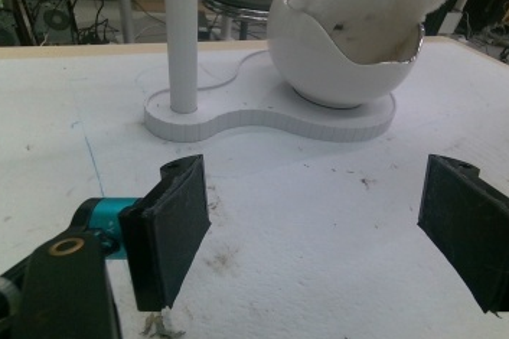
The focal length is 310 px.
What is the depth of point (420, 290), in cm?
18.0
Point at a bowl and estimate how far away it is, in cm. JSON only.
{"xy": [339, 82], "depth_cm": 24.9}
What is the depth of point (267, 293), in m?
0.161
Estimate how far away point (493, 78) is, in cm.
50.2
